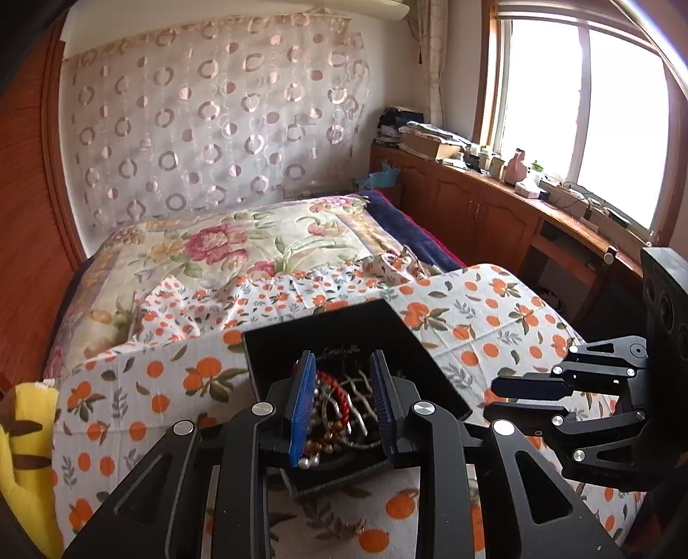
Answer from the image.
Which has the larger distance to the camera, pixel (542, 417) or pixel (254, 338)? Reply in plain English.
That's pixel (254, 338).
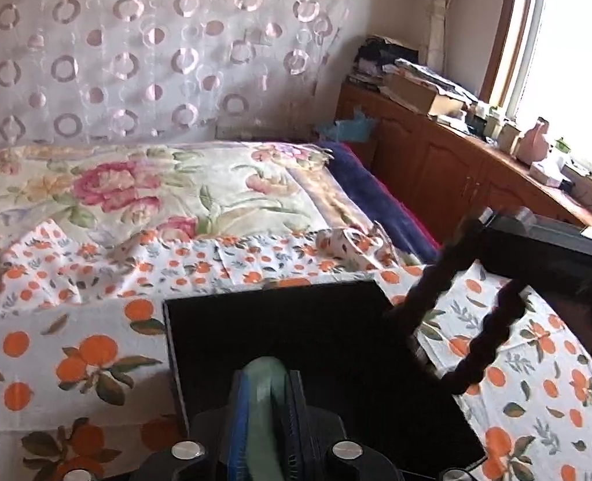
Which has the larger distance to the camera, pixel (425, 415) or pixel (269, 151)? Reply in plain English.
That's pixel (269, 151).
